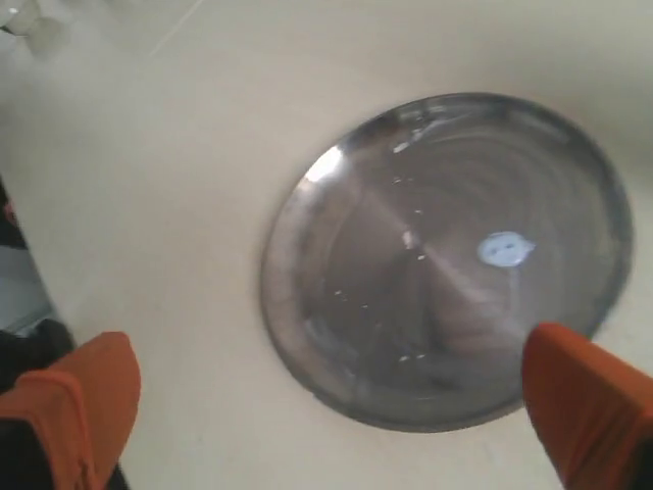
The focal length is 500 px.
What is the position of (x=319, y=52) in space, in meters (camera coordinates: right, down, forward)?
(-0.005, -0.196, 0.570)

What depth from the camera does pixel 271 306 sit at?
40.4 centimetres

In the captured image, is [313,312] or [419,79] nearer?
[313,312]

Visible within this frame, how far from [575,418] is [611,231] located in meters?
0.26

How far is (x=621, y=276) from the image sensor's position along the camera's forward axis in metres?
0.28

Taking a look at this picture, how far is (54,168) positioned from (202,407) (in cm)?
77.1

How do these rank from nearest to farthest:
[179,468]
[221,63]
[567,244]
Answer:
[179,468]
[567,244]
[221,63]

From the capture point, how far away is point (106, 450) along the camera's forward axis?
70 millimetres

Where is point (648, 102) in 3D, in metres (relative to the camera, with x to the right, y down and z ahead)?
(0.221, -0.084, 0.346)

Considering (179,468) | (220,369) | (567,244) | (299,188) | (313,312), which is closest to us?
(179,468)

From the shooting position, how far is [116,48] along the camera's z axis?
34.65 inches

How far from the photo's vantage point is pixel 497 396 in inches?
3.34

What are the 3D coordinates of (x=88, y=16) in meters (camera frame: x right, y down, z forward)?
(-0.480, -0.425, 1.034)

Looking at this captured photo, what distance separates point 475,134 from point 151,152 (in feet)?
1.35

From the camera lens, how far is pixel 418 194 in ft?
1.31

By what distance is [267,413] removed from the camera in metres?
0.36

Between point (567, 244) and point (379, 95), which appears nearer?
point (567, 244)

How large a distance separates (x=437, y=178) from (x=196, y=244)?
0.24 meters

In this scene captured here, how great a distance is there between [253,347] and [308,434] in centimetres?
8.8

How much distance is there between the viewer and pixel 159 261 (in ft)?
1.68

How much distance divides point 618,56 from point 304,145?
0.886ft

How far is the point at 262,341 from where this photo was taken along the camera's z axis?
0.40 meters

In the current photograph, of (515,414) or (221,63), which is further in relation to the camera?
(221,63)
